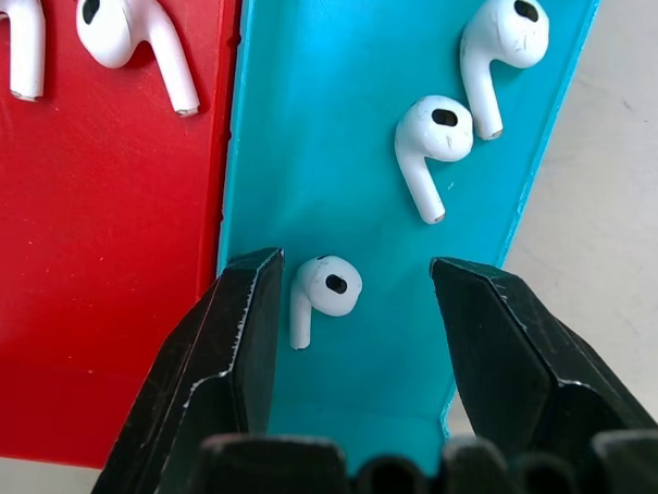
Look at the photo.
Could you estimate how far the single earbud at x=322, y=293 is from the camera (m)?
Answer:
0.111 meters.
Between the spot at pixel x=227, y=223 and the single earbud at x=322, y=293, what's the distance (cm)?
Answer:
3.0 centimeters.
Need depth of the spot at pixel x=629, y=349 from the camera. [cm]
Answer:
13.1 centimeters.
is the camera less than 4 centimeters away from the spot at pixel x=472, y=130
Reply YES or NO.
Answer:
NO.
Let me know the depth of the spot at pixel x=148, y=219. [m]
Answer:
0.112 meters.
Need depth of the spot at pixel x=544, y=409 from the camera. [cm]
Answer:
6.3 centimeters.
